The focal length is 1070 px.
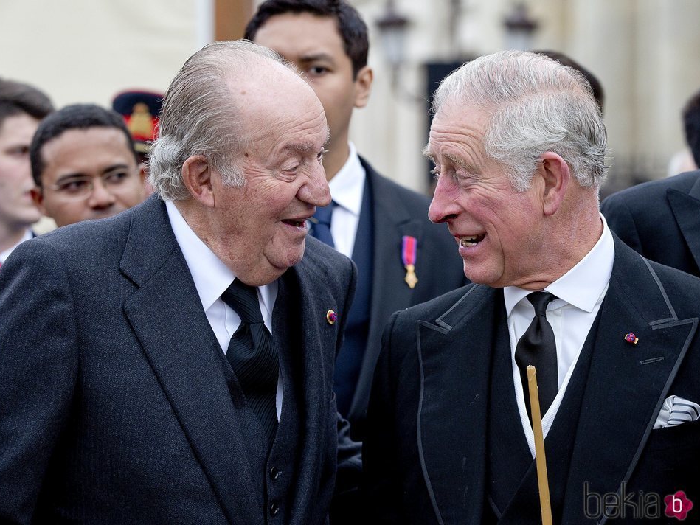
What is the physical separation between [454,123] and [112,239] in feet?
3.22

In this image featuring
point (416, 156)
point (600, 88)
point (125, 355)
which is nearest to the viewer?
point (125, 355)

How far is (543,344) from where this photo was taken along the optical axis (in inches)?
113

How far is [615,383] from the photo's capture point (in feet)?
9.10

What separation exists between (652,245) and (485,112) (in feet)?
2.77

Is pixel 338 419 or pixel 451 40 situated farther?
pixel 451 40

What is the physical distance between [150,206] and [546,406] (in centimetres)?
121

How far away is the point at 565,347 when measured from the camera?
9.49 ft

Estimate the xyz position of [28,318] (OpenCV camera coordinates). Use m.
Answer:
(-0.77, 0.13, 2.56)

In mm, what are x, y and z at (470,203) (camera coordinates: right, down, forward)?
(330, -161, 2922)

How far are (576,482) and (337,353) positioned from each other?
1046 millimetres

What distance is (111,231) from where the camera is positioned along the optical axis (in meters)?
2.83

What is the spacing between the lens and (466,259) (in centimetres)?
299

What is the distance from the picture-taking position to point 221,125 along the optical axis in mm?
2836

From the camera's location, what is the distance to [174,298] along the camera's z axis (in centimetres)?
278

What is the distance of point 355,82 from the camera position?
15.0 feet

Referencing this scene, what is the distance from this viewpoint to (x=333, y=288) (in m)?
3.33

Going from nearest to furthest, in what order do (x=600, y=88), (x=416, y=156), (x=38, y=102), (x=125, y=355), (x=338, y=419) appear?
(x=125, y=355)
(x=338, y=419)
(x=600, y=88)
(x=38, y=102)
(x=416, y=156)

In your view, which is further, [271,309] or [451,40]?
[451,40]

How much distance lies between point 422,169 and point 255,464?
57.9 ft

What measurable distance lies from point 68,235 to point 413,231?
178 centimetres

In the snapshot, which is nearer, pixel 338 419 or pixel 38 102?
pixel 338 419

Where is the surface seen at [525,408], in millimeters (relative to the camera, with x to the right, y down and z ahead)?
(471, 393, 2857)
